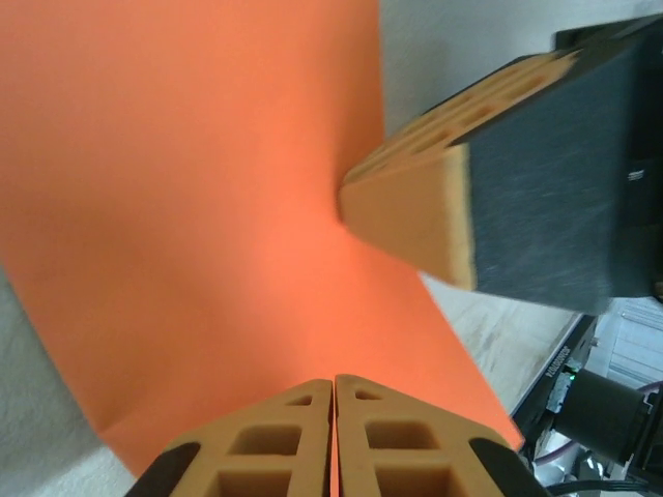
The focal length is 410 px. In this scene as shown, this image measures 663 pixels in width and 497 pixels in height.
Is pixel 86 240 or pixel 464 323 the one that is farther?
pixel 464 323

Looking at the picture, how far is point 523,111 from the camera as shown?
0.080 metres

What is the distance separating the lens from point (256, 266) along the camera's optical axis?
0.103 meters

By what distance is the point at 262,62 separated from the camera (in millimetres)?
89

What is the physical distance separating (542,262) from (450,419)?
1.81 inches

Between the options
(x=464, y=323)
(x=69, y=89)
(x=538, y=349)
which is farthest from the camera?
(x=538, y=349)

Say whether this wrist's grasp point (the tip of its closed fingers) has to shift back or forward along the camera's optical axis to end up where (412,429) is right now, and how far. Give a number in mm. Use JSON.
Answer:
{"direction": "back", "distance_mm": 22}

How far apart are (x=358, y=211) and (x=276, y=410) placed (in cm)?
5.7

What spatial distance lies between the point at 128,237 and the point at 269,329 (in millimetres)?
47

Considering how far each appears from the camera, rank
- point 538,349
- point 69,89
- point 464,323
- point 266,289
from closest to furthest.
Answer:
point 69,89 → point 266,289 → point 464,323 → point 538,349

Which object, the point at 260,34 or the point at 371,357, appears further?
the point at 371,357

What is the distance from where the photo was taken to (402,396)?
7.9cm

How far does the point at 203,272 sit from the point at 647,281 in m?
0.109

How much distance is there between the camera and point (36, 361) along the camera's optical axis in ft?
0.241

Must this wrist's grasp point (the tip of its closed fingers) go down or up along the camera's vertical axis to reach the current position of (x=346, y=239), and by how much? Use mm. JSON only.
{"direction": "up", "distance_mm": 36}

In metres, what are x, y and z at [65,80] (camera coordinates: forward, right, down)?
(0.066, -0.043, -0.027)

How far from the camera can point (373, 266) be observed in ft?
0.450

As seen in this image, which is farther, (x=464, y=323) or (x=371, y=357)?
(x=464, y=323)

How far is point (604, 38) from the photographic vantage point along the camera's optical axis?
3.54 inches

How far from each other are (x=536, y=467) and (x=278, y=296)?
1.317 feet

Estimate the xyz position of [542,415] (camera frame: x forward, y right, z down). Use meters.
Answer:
(0.348, 0.187, 0.148)

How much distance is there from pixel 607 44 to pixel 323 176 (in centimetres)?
7.0

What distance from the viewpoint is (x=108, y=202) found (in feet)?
0.246

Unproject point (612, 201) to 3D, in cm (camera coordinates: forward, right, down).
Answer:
(8.6, 6.2, -1.0)

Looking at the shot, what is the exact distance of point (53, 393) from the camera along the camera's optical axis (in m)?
0.077

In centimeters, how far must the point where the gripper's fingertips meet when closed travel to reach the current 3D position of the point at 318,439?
2.9

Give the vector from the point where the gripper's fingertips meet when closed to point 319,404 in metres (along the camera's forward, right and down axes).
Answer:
(-0.018, -0.002, -0.004)
